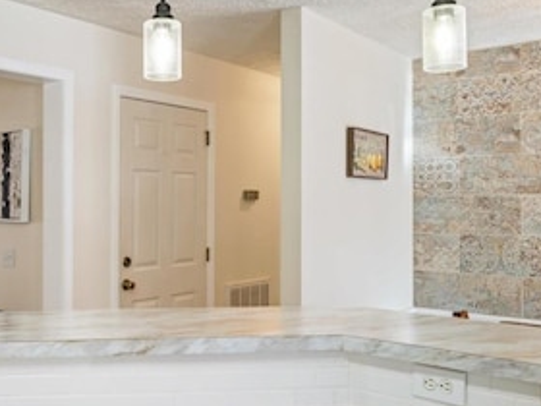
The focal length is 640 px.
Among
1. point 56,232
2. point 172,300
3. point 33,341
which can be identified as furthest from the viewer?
point 172,300

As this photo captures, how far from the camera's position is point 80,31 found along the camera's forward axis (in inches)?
136

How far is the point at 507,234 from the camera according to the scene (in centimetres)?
418

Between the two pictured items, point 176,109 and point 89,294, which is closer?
point 89,294

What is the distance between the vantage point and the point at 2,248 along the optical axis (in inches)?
146

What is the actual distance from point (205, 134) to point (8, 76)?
4.76 feet

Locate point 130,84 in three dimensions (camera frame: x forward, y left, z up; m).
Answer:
(3.74, 0.83, 0.69)

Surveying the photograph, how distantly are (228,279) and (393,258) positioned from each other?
111cm

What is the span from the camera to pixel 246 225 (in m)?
4.67

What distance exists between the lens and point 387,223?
4.21m

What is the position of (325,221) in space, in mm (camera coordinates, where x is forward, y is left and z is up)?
(3527, -284, -104)

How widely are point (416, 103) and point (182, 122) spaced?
1.59 meters

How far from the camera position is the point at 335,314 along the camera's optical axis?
79.8 inches

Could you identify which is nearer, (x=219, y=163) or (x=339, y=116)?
(x=339, y=116)

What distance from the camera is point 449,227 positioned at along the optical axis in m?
4.41

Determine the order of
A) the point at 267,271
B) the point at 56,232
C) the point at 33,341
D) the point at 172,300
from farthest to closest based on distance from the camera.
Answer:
1. the point at 267,271
2. the point at 172,300
3. the point at 56,232
4. the point at 33,341

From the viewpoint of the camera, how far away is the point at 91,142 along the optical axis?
138 inches

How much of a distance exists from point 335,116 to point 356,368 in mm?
2172

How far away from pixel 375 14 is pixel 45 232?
211 cm

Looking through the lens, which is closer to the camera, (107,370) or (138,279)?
(107,370)

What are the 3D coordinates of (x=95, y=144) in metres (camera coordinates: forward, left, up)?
(3.53, 0.99, 0.33)

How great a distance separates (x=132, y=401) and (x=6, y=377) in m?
0.31

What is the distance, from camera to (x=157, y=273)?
393 cm
